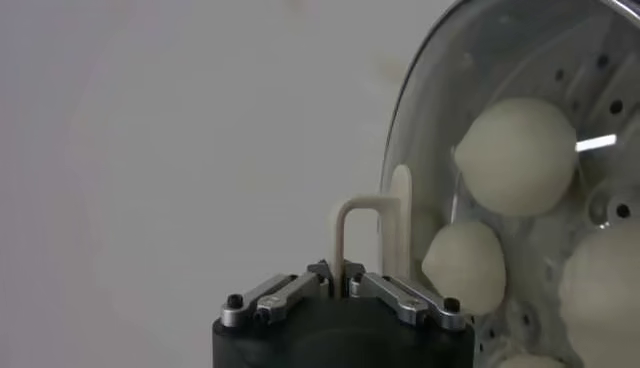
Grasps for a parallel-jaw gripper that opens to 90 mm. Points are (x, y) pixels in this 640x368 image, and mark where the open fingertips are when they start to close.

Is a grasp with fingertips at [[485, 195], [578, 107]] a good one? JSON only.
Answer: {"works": true}

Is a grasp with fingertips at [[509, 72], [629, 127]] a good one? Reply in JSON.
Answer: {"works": false, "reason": "slips"}

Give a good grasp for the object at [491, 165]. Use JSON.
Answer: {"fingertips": [[522, 83], [527, 228]]}

